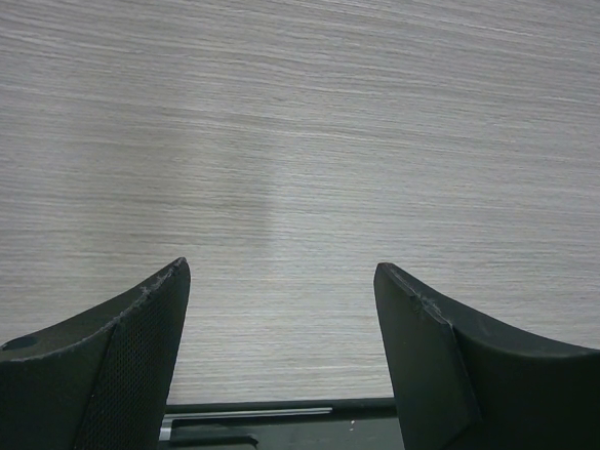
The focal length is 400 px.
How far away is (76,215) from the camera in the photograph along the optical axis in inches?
11.31

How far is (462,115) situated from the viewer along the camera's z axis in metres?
0.347

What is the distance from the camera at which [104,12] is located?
277 millimetres

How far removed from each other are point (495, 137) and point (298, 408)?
0.292 meters

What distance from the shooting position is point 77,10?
27.3cm

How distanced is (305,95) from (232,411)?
0.860ft

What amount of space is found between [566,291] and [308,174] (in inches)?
11.13

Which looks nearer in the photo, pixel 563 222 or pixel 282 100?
pixel 282 100

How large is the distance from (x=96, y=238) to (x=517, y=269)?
0.364 meters

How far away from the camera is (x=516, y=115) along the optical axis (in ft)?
1.179

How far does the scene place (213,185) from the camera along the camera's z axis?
1.007ft

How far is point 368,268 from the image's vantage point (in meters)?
0.343

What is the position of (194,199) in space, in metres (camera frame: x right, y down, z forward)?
(-0.080, -0.020, 0.305)

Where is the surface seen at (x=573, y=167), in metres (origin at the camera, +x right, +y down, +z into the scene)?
(0.258, -0.054, 0.379)

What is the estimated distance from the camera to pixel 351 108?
1.065 feet

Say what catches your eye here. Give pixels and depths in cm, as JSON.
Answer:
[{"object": "bare tabletop", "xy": [293, 126], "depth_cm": 31.6}]

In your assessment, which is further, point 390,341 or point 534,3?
point 534,3
